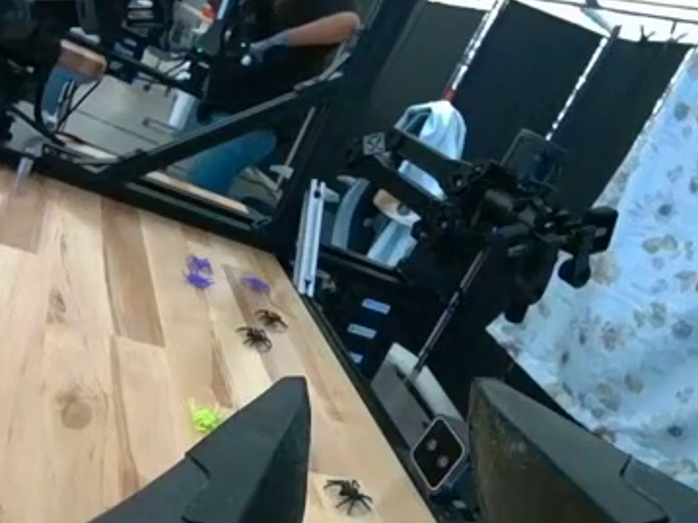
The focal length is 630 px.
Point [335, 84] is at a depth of 740 millimeters.
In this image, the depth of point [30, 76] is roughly 658 millimeters.
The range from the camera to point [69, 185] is 703 millimeters.
